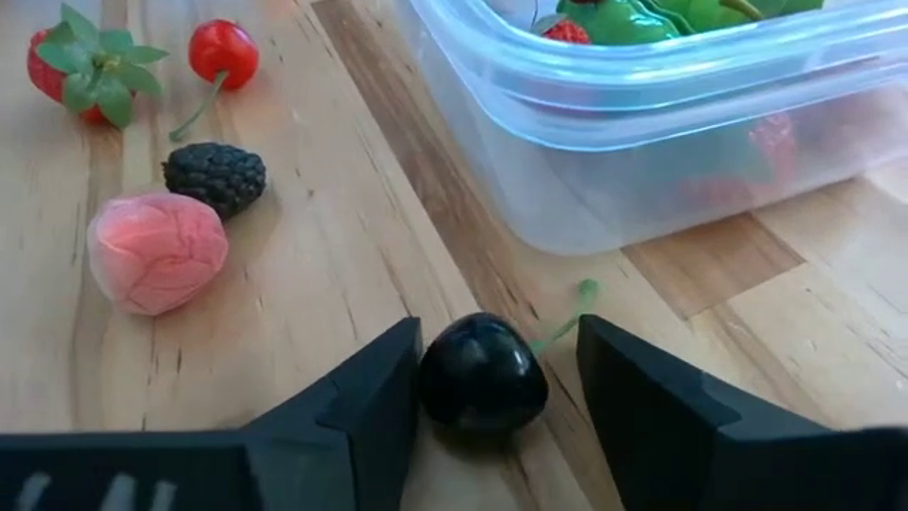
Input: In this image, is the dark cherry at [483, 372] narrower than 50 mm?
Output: Yes.
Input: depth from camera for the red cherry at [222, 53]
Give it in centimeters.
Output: 17.5 cm.
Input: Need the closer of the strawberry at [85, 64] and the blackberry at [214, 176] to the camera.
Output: The blackberry.
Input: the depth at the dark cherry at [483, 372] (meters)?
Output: 0.089 m.
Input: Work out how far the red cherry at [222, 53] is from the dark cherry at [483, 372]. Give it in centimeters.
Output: 16.4 cm.
